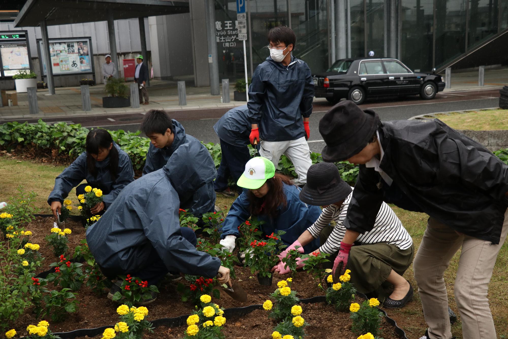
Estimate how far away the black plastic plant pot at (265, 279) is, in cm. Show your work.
Edges: (257, 277), (272, 277)
Real span ≈ 11.8 cm
Span in the image = 272 − 257 = 15 px
Focal length ≈ 490 px
Distance from the camera = focal length × real span / span in the image = 490 × 11.8 / 15 = 385.5 cm
